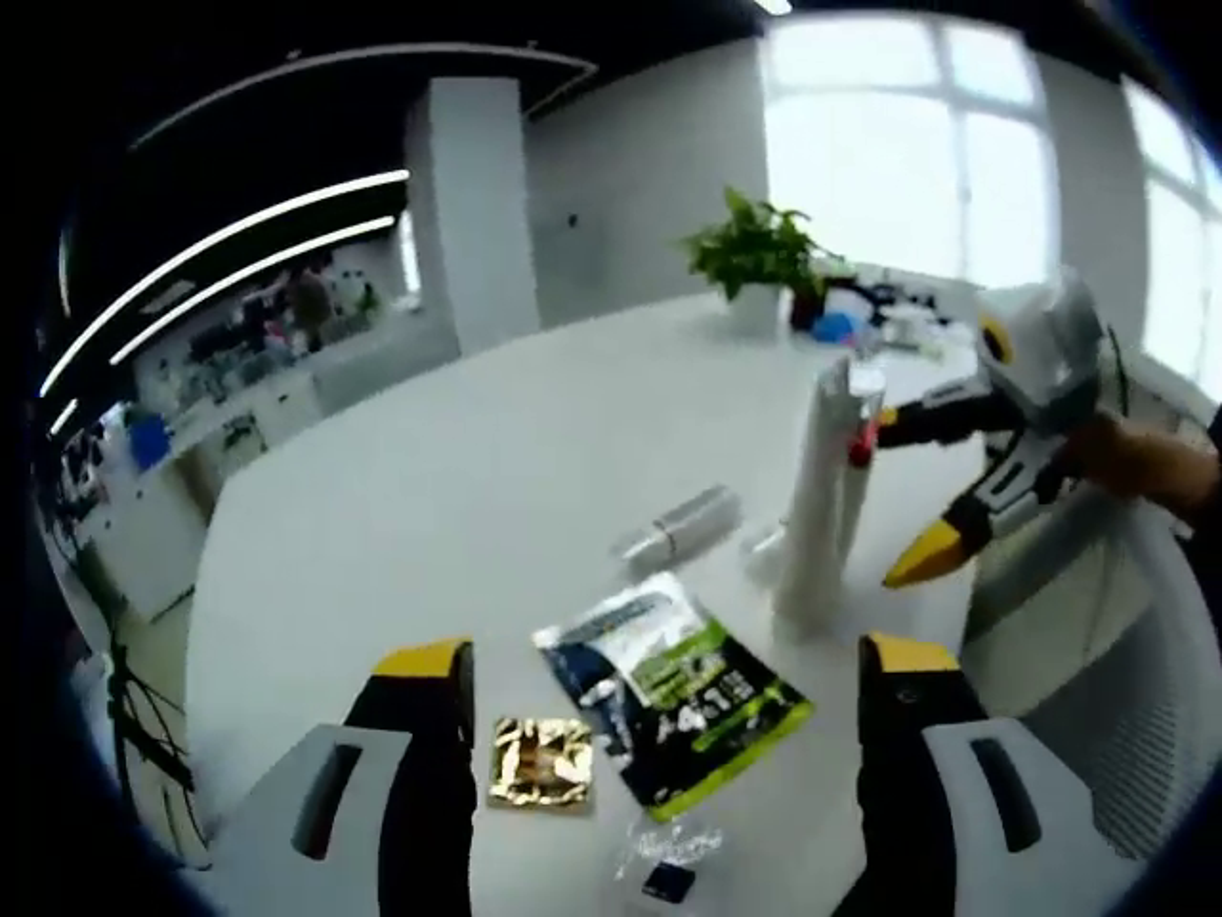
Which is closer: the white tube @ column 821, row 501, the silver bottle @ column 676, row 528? the white tube
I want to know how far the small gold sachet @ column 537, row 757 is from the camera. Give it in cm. 19.0 cm
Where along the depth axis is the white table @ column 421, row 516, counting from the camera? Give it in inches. 15.8 in
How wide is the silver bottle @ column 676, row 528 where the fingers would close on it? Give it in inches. 1.8 in
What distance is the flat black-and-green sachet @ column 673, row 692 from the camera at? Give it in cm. 22.5 cm
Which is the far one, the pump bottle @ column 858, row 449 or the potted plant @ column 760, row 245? the potted plant
